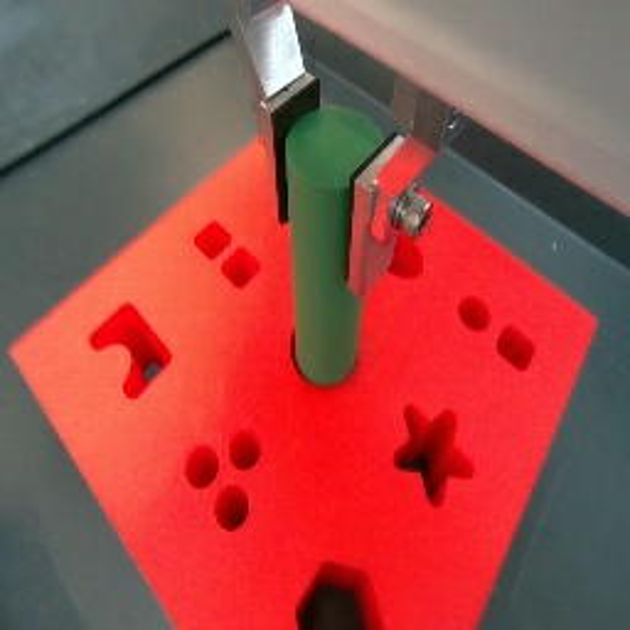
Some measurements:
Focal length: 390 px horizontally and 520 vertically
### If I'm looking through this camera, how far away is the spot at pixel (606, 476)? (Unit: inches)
9.0in

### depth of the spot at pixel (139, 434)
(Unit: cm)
17.8cm

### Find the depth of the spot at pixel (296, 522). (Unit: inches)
6.4in

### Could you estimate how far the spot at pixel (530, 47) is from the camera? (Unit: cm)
6.3cm

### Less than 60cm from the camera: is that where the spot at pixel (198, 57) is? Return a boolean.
true

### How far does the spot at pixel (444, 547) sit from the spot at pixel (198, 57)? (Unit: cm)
39.9cm

